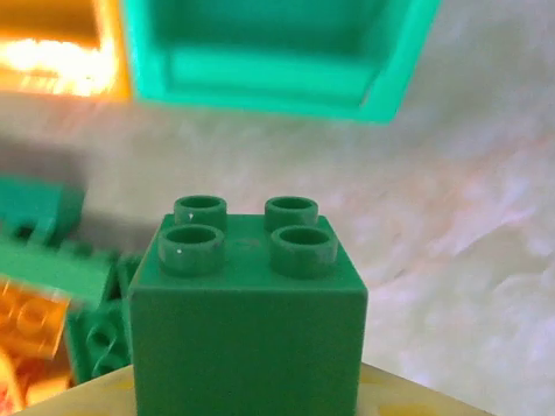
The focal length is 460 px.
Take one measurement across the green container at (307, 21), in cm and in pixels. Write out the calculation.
True span ≈ 12.0 cm
Edges: (126, 23), (430, 23)
Span in the image = 430 − 126 = 304 px
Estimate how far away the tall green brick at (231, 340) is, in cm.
6.6
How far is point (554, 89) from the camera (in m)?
0.23
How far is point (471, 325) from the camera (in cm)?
23.1
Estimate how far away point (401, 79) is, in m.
0.19
